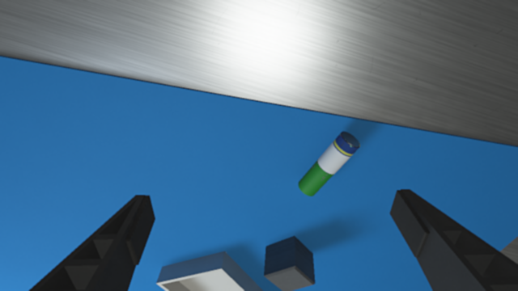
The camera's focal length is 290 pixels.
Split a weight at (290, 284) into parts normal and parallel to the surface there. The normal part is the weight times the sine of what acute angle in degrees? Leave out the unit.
90
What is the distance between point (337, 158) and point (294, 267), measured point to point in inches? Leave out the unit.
4.0
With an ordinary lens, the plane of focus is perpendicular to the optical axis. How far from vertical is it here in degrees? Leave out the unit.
52
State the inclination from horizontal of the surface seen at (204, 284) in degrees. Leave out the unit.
0
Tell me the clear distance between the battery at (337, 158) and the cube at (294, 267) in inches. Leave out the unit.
2.4
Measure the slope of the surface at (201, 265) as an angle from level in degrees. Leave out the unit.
90
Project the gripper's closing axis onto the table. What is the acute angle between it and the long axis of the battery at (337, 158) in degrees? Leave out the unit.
63
